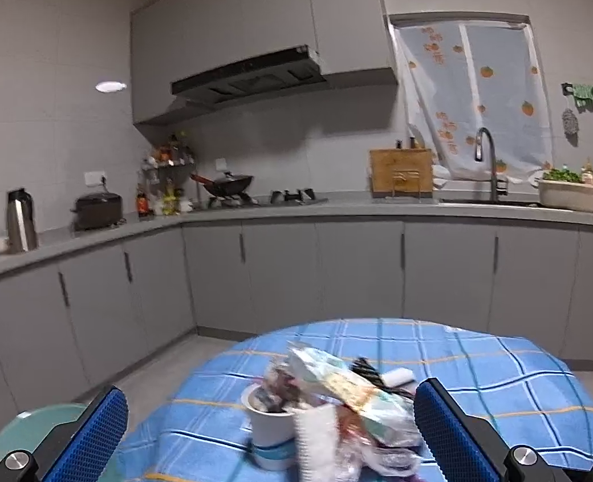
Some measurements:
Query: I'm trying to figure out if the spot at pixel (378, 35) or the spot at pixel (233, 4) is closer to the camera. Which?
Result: the spot at pixel (378, 35)
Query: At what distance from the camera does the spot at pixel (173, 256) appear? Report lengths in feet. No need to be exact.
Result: 6 feet
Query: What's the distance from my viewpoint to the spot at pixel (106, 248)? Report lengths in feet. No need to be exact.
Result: 5 feet
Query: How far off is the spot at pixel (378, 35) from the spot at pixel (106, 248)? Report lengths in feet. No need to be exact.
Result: 6 feet
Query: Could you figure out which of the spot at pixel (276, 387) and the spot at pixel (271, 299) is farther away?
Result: the spot at pixel (271, 299)
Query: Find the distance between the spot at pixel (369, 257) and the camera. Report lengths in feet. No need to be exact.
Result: 5 feet
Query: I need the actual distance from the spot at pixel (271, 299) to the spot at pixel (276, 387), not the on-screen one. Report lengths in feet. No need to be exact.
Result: 5 feet
